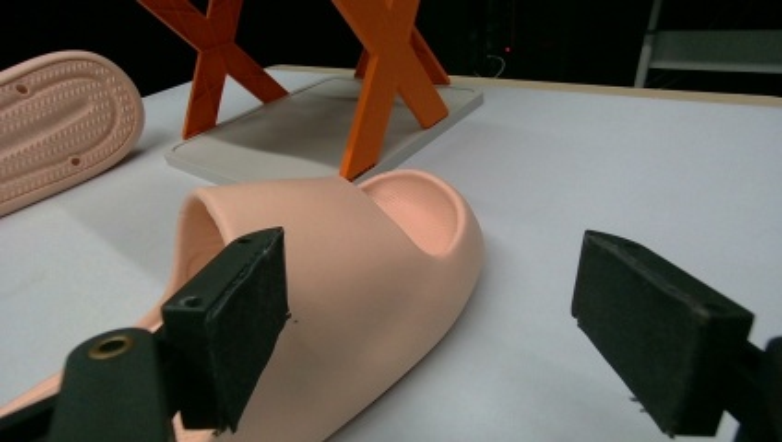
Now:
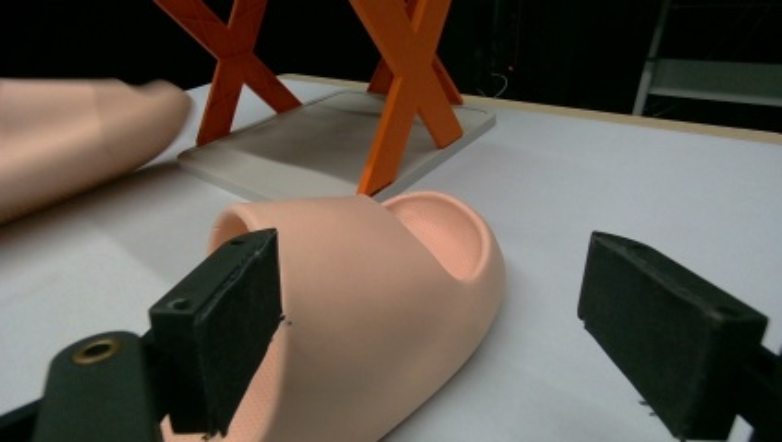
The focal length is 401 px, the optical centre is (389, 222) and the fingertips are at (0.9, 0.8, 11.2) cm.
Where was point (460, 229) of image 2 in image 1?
[438, 206]
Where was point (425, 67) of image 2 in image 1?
[401, 45]
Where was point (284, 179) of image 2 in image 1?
[269, 168]
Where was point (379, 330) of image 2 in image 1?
[347, 308]
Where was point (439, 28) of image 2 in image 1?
[415, 3]
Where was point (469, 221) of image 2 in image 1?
[446, 198]
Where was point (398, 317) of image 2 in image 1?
[367, 294]
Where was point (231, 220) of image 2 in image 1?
[195, 205]
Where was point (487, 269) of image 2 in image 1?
[462, 244]
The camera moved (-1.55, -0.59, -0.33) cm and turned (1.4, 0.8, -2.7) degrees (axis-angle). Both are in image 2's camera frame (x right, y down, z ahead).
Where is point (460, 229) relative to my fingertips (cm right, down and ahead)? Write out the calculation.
Same point in image 1: (438, 206)
Lens distortion: small
Corrected for the turn = (438, 206) rotated by (-1.4, -0.8, 2.7) degrees = (433, 218)
Parallax in x = 433 - 460 = -27 px
Pixels from centre = 433 - 389 = 44 px
Depth = (focal length * move right - pixels from centre * move ahead) / parallax = (401 * (-1.55) - 44 * (-0.33)) / (-27) = (-621.55 - (-14.52)) / (-27) = -607.03 / (-27) = 22.5 cm
Right of the camera = (x - centre x) * depth / focal length = (460 - 389) * 22.5 / 401 = 4.0 cm
Down from the camera = (y - centre y) * depth / focal length = (229 - 222) * 22.5 / 401 = 0.4 cm
Offset = (right, down, depth) - fingertips = (4.0, 0.4, 22.5) - (0.9, 0.8, 11.2) = (3.1, -0.4, 11.3) cm
Between the fingers? no
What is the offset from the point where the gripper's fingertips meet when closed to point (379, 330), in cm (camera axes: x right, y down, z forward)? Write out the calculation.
Same point in image 1: (347, 308)
Lens distortion: small
Corrected for the turn = (347, 308) rotated by (-1.4, -0.8, 2.7) degrees = (337, 316)
Parallax in x = 337 - 379 = -42 px
Pixels from centre = 337 - 389 = -52 px
Depth = (focal length * move right - pixels from centre * move ahead) / parallax = (401 * (-1.55) - (-52) * (-0.33)) / (-42) = (-621.55 - 17.16) / (-42) = -638.71 / (-42) = 15.2 cm
Right of the camera = (x - centre x) * depth / focal length = (379 - 389) * 15.2 / 401 = -0.4 cm
Down from the camera = (y - centre y) * depth / focal length = (330 - 222) * 15.2 / 401 = 4.1 cm
Offset = (right, down, depth) - fingertips = (-0.4, 4.1, 15.2) - (0.9, 0.8, 11.2) = (-1.3, 3.3, 4.0) cm
Between the fingers? no
